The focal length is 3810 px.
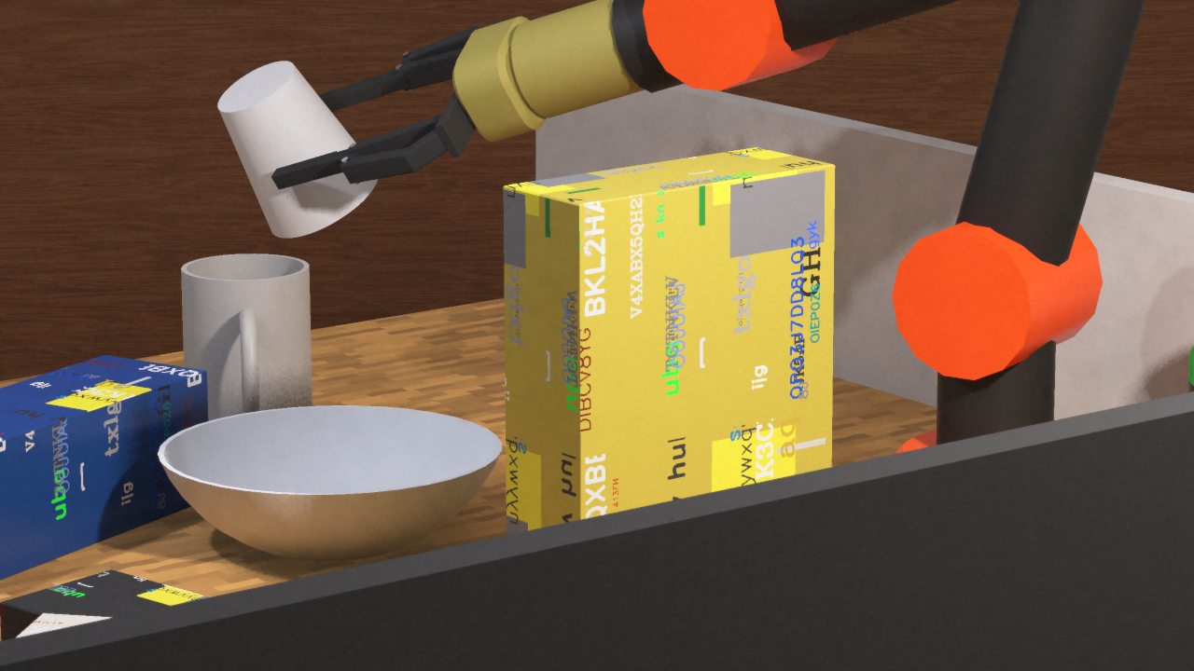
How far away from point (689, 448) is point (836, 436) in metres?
0.424

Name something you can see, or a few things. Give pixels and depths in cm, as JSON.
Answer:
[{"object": "mug", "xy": [249, 331], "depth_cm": 213.4}, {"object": "bowl", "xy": [330, 466], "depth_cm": 211.7}]

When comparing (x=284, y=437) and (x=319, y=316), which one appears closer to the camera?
(x=284, y=437)

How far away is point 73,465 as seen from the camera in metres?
2.020

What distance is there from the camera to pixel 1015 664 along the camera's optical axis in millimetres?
1309

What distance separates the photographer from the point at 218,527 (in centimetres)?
200.7

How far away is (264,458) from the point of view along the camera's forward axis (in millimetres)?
2109

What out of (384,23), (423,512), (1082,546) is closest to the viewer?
(1082,546)

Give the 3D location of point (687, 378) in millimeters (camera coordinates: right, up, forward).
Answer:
(44, -21, 1836)

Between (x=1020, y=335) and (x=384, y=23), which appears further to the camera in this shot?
(x=384, y=23)

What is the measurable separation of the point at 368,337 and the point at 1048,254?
0.615m

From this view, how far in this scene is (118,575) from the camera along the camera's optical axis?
1.895 metres

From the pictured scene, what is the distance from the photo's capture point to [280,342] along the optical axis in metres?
2.170

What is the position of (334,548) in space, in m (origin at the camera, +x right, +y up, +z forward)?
(-0.137, -0.111, 1.987)

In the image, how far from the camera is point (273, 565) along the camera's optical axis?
2005mm

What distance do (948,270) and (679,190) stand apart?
0.271 metres

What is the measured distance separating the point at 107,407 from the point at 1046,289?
1.660 feet

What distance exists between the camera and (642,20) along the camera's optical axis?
2.157 metres
